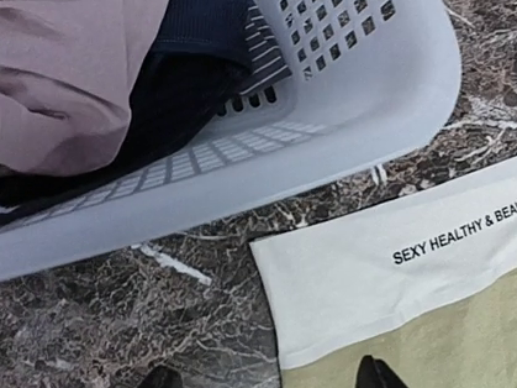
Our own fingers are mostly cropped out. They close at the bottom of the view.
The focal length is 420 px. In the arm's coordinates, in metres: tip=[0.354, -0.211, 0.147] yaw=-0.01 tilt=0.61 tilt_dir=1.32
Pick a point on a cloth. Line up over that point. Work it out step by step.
Cloth: at (495, 286)
Where the gripper would land: (230, 301)
Gap right in the picture ≈ 0.170 m
Gap up in the picture ≈ -0.005 m, after correcting for the viewing angle (in raw pixels, the point is above the landing spot)
Picture right, in the arm's axes = (cos(yaw), sin(yaw)) = (cos(-0.01), sin(-0.01)) = (1.000, -0.010)
Picture up, in the arm's axes = (-sin(yaw), cos(yaw)) = (0.010, 1.000)
Move = gap right * picture right + gap up * picture up = 0.170 * (1.000, -0.010) + (-0.005) * (0.010, 1.000) = (0.170, -0.007) m
Goal = tip + move = (0.354, -0.211) + (0.170, -0.007) = (0.524, -0.218) m
Distance to move = sqrt(0.170^2 + (-0.007)^2) = 0.170 m
Lined up to begin with (within 0.02 m)? 0.170 >= 0.02, so no
